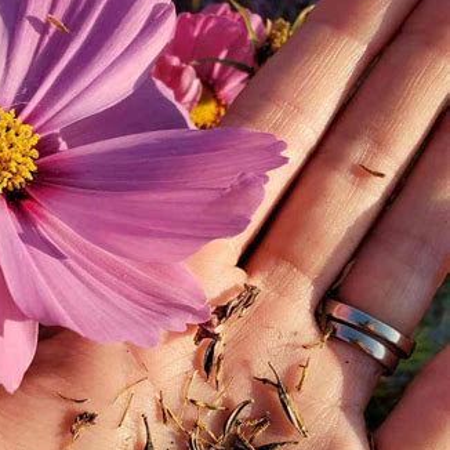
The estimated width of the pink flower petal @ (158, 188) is 2 cm.
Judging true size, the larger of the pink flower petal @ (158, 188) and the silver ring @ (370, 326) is the pink flower petal.
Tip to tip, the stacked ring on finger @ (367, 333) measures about 2 cm.
